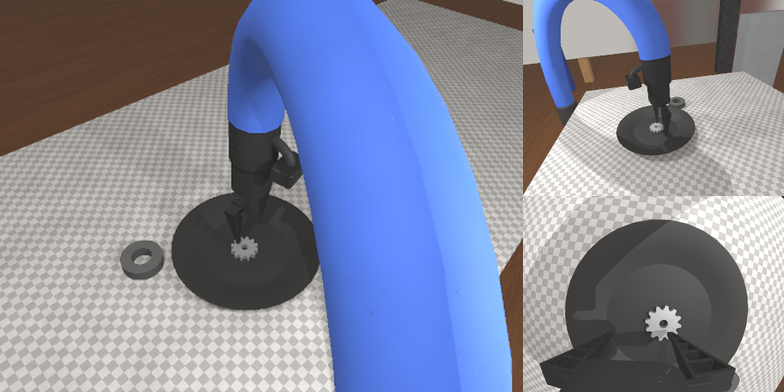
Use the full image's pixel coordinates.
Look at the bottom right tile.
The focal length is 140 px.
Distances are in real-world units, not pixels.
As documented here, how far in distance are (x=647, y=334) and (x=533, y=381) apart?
0.958 feet

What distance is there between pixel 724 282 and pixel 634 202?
16.6cm

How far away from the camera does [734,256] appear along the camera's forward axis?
0.597 feet

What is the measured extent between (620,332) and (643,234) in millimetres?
128

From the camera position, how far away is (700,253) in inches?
6.50

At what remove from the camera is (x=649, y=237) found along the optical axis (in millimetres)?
158

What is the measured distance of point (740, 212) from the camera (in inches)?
6.94

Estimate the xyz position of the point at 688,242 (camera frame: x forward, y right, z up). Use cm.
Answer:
(16.1, 4.3, 6.3)

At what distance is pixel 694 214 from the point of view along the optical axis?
0.568ft

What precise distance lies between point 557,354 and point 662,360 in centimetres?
17.4

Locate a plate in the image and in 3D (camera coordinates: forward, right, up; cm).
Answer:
(652,280), at (17.4, -0.1, 1.7)

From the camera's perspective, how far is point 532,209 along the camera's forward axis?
15.3cm

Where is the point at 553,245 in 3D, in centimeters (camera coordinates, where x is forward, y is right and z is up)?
(16.5, -14.9, 7.4)

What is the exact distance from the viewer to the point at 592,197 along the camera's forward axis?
0.530 feet

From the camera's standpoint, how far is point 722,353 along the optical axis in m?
0.177

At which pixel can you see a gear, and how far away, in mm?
[660, 316], 171 mm

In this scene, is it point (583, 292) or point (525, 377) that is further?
point (525, 377)
